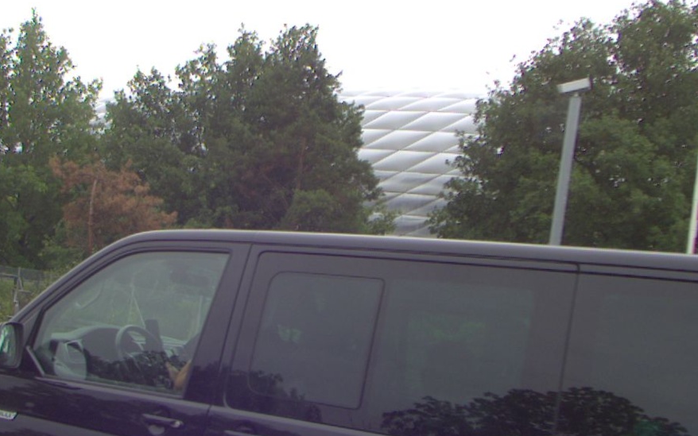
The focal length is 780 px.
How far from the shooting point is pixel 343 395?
2777mm

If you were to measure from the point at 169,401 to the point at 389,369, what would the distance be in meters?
0.87

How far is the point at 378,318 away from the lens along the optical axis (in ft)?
8.63

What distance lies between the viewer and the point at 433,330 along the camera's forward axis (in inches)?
102

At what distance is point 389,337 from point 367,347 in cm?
15

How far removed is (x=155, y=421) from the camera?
2.69 metres

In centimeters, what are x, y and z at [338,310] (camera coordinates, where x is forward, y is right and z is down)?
(387, -6, 44)

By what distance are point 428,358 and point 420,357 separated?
7.9 inches

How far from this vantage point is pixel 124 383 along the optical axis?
2639 mm

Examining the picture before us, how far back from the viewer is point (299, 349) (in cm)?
449

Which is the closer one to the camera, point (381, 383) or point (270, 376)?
point (381, 383)

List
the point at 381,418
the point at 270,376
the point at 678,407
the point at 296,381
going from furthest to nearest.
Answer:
the point at 296,381 → the point at 270,376 → the point at 381,418 → the point at 678,407

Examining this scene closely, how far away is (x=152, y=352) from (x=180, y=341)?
0.73 ft

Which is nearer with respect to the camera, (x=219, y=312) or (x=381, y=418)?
(x=381, y=418)

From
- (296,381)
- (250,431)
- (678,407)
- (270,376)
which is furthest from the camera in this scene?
(296,381)

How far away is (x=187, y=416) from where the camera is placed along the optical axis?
2743mm

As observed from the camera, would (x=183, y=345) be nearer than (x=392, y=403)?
No

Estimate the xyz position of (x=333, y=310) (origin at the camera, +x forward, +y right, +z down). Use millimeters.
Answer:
(3855, -80, 438)

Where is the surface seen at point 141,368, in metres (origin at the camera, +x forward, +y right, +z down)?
(2.72, -0.75, 0.52)

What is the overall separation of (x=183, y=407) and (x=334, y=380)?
59 centimetres

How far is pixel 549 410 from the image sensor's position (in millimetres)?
2302

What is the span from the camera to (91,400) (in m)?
2.96

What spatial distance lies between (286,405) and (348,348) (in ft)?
1.68
